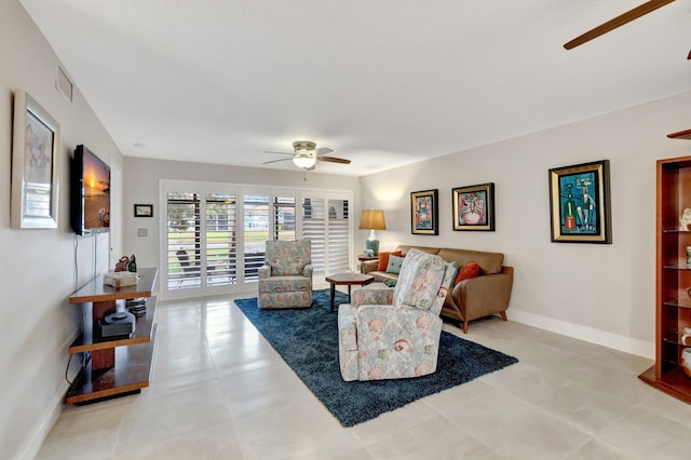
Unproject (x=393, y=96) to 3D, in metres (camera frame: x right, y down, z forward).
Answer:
(0.42, -1.16, 2.79)

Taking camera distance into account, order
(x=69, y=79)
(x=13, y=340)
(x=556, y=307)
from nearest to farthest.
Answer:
(x=13, y=340), (x=69, y=79), (x=556, y=307)

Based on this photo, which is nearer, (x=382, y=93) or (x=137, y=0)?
(x=137, y=0)

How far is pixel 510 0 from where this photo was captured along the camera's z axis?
5.30 feet

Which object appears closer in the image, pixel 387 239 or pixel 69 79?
pixel 69 79

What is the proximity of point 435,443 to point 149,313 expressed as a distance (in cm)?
268

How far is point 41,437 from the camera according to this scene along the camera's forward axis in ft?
6.04

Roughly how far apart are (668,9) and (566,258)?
2.55 metres

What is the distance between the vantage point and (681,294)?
270 cm

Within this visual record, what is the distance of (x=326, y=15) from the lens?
1.71m

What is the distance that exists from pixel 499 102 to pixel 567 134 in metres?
1.24

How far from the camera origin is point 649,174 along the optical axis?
2.99m

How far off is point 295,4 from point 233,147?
3172mm

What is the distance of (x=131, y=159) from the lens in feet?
16.9

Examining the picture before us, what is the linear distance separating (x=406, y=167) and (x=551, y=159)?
8.41ft

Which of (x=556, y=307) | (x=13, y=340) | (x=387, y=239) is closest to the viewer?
(x=13, y=340)

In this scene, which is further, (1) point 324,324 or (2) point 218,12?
(1) point 324,324

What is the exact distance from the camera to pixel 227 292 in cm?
577

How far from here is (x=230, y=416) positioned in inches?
83.7

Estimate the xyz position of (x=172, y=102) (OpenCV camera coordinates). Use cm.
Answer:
(-157, -116, 290)

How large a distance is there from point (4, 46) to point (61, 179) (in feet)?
3.12

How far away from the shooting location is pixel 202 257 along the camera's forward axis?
5520mm

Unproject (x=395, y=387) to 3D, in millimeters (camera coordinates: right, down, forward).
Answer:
(389, 1218, 2482)
